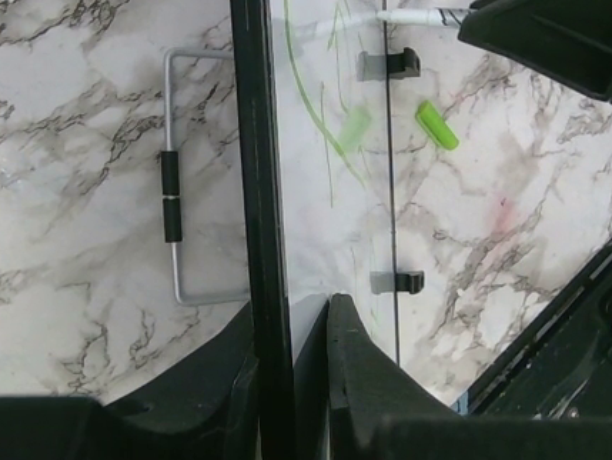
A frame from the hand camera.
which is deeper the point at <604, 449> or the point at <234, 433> the point at <234, 433>
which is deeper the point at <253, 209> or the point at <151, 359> the point at <151, 359>
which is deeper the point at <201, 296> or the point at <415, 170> the point at <415, 170>
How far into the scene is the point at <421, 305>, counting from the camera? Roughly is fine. 43 cm
